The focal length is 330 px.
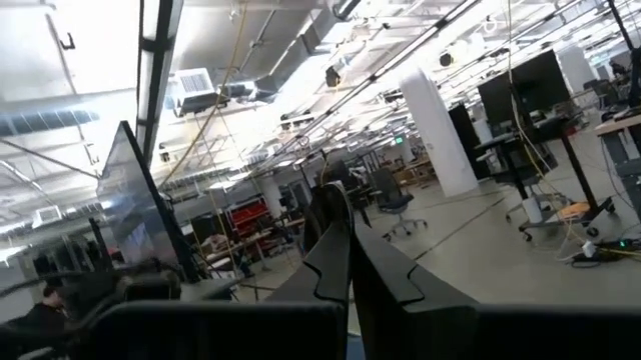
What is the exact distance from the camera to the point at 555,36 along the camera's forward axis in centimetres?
472.9

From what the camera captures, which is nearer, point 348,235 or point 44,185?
point 348,235

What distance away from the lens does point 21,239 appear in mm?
3968

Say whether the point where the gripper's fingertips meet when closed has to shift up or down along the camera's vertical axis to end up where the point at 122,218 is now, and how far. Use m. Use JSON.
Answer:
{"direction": "down", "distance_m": 0.114}

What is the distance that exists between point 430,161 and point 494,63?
1.963 metres

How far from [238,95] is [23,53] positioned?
2.180 m

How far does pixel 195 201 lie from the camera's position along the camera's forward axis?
211.17 inches

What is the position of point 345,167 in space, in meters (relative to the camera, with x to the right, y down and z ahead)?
(0.376, -0.207, 4.991)

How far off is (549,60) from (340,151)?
3.628 m

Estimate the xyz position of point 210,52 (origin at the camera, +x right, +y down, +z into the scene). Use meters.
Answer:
(-1.220, -1.433, 3.609)

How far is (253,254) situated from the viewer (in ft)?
18.307

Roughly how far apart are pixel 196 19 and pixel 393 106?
385.7 centimetres

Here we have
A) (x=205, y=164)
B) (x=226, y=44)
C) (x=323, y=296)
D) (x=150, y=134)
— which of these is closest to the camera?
(x=323, y=296)

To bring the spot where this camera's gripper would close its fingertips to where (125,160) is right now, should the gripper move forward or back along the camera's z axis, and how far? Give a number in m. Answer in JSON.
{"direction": "forward", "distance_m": 0.809}

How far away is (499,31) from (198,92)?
15.016 ft

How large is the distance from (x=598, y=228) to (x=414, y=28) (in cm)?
362.3

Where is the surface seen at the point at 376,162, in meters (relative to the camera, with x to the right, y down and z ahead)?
(1.029, -0.343, 6.032)

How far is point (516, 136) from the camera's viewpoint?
2.774 meters

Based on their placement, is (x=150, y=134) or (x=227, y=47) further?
(x=227, y=47)

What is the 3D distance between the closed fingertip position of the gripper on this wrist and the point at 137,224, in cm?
108.5

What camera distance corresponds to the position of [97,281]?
1.160ft

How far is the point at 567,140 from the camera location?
2.712 metres

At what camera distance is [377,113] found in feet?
19.402

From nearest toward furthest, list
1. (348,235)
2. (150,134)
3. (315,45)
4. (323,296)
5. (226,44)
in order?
(323,296)
(348,235)
(150,134)
(226,44)
(315,45)

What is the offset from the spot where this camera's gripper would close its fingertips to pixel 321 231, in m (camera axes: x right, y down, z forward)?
(-0.010, -0.001, 0.004)

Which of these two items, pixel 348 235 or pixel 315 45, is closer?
pixel 348 235

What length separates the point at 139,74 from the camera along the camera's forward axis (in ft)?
7.449
